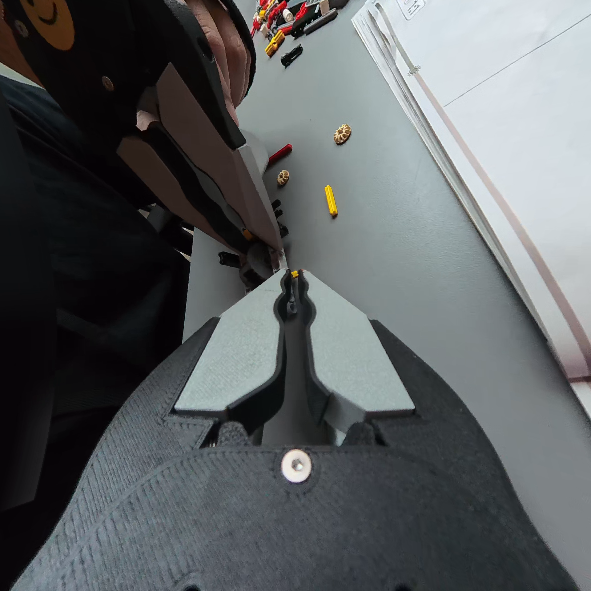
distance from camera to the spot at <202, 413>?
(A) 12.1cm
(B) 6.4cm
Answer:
B
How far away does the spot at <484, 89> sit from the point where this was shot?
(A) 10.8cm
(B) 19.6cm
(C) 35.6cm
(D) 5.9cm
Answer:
A
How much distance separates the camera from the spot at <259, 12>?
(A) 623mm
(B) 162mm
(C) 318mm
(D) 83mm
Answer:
C
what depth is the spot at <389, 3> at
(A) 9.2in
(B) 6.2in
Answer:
B
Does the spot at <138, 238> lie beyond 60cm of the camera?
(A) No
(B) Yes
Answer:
A
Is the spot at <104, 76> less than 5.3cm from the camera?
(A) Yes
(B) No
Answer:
B
